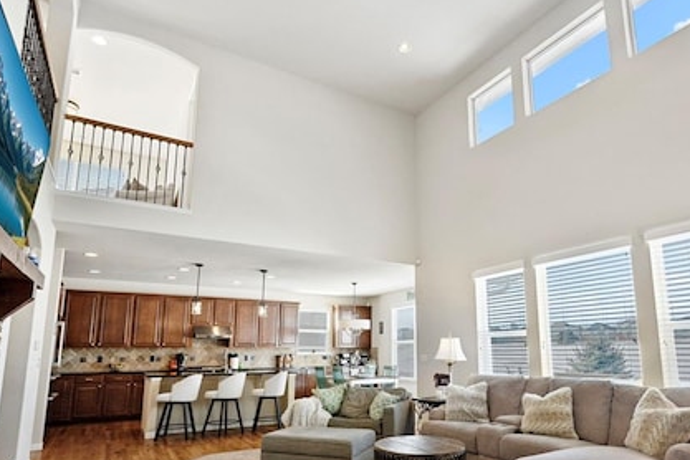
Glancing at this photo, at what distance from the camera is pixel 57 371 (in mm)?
7883

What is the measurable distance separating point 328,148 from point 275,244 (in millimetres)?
1741

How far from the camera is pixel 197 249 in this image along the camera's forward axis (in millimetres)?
6174

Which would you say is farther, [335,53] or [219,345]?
[219,345]

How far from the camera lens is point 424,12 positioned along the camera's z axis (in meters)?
5.59

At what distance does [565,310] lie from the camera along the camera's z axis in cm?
466

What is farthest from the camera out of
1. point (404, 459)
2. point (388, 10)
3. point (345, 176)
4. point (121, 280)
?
point (121, 280)

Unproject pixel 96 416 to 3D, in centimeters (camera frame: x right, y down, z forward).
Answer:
(-429, 329, 802)

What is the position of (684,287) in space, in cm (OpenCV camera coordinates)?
(295, 50, 362)

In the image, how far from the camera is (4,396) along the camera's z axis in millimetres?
4620

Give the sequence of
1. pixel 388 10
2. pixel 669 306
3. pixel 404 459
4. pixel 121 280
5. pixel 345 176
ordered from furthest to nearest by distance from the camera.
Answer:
1. pixel 121 280
2. pixel 345 176
3. pixel 388 10
4. pixel 669 306
5. pixel 404 459

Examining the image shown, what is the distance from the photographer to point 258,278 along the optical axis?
27.5ft

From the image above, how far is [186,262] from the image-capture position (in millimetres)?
7048

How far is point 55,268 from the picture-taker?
614cm

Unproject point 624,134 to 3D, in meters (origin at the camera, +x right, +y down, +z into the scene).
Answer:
(2.75, -0.92, 4.30)

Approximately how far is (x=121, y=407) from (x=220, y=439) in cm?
309

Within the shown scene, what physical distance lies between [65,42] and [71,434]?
17.5 feet

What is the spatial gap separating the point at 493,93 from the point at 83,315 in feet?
26.2

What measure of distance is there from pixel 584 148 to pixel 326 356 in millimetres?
7630

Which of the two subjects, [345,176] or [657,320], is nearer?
[657,320]

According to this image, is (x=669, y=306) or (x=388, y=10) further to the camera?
(x=388, y=10)

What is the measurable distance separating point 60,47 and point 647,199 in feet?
20.5

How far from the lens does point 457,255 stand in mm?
6305
